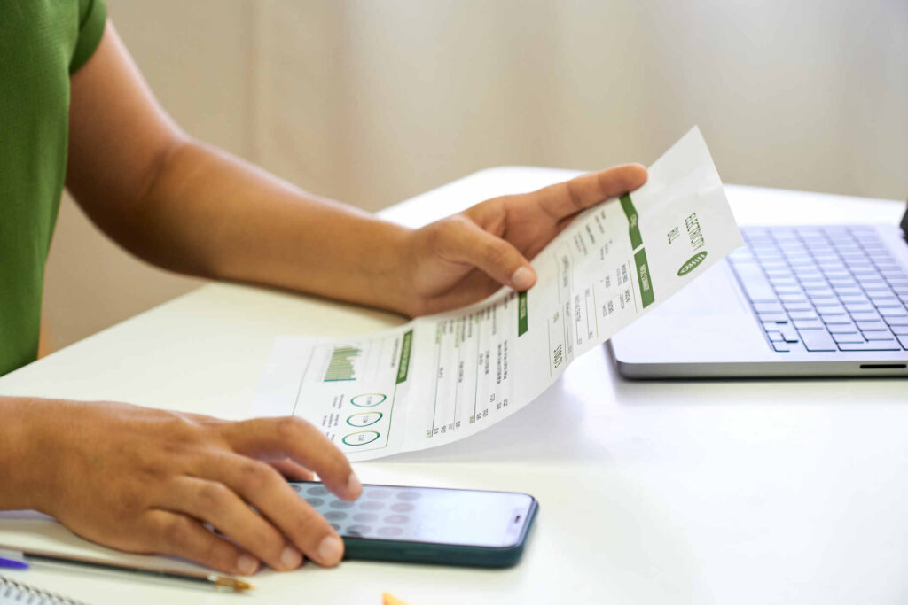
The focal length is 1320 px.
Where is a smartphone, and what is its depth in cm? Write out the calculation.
Pixel: (428, 524)
Edges: (291, 484), (528, 531)
Span in pixels = sqrt((528 - 291)^2 + (531 - 484)^2) = 242 px
Real span ≈ 10.8 cm
Distance = focal length * real span / span in pixels = 1320 * 10.8 / 242 = 58.9 cm
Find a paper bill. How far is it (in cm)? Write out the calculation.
Pixel: (511, 324)
Edges: (256, 414), (728, 208)
Span in pixels = sqrt((728 - 256)^2 + (414 - 208)^2) = 515 px
Real span ≈ 27.4 cm
Distance = focal length * real span / span in pixels = 1320 * 27.4 / 515 = 70.2 cm
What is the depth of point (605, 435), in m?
0.674
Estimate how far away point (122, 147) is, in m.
0.905
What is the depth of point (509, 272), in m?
0.757
